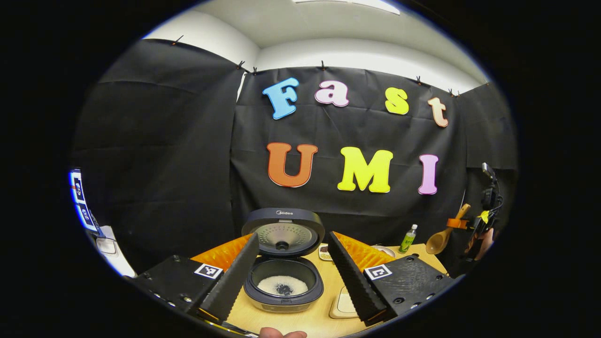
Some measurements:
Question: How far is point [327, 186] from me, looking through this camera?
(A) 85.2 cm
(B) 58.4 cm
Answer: A

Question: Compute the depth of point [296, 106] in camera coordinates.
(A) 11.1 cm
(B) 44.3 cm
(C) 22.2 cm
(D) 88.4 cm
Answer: D

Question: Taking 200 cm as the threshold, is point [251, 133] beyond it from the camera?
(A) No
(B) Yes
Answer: A

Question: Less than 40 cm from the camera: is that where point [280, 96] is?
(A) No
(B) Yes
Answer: A

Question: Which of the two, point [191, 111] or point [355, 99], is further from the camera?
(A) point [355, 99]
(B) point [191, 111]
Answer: A

